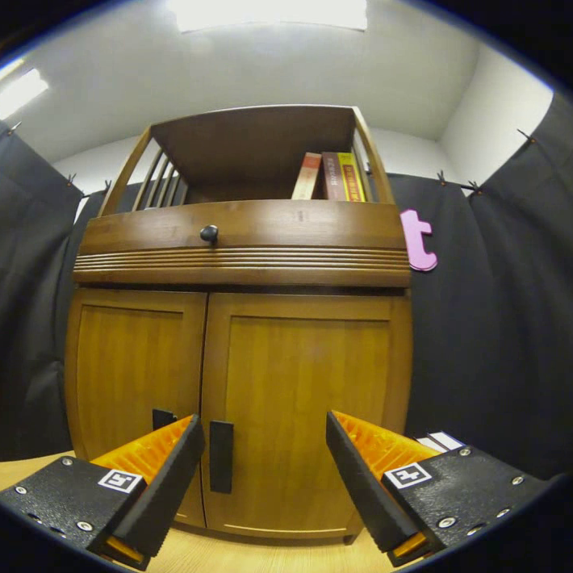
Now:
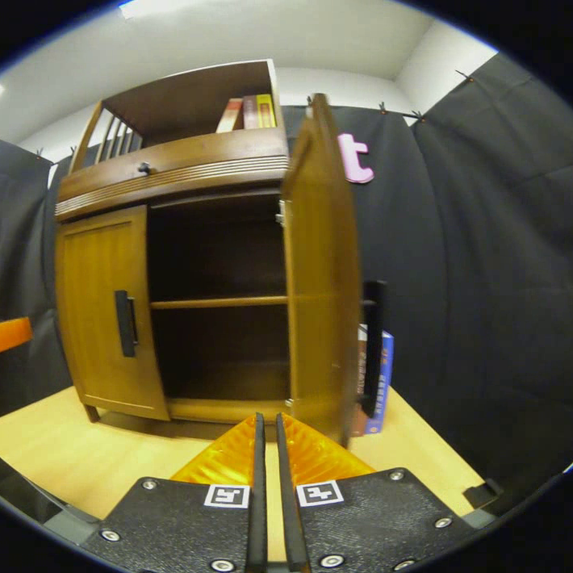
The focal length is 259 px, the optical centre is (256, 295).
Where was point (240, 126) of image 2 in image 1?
[321, 193]
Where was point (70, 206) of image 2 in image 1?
[97, 264]
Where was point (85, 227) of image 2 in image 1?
[112, 303]
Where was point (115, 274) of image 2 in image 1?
[151, 379]
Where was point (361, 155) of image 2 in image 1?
[425, 237]
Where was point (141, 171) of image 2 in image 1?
[204, 239]
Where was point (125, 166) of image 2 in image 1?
[175, 226]
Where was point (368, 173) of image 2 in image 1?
[432, 260]
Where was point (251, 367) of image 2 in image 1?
hidden
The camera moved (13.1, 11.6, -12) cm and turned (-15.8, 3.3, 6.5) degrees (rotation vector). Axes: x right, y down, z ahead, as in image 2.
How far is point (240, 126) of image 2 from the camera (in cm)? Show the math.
Match in image 1: (321, 193)
Lens distortion: too large to triangulate
Estimated depth ≈ 62.0 cm
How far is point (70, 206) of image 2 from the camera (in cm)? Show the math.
Match in image 1: (97, 264)
Lens distortion: too large to triangulate
Estimated depth ≈ 48.2 cm
